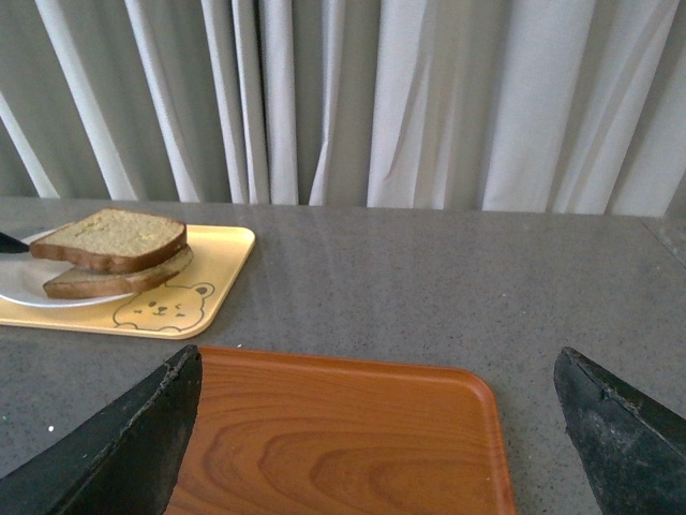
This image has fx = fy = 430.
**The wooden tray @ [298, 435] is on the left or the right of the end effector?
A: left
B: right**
A

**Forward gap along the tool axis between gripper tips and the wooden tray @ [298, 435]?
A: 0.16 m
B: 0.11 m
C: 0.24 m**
A

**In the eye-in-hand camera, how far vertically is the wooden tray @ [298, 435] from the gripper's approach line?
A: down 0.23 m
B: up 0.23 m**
A

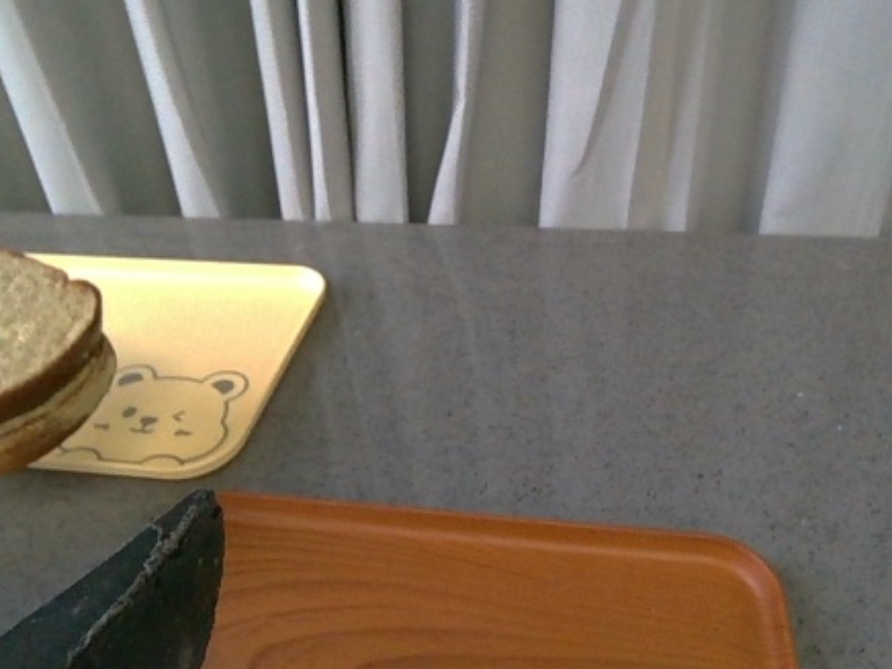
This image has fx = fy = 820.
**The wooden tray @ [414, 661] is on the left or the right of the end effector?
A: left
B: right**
A

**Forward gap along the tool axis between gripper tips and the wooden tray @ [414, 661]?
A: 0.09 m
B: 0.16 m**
B

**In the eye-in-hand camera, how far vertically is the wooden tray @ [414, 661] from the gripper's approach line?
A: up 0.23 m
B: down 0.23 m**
B

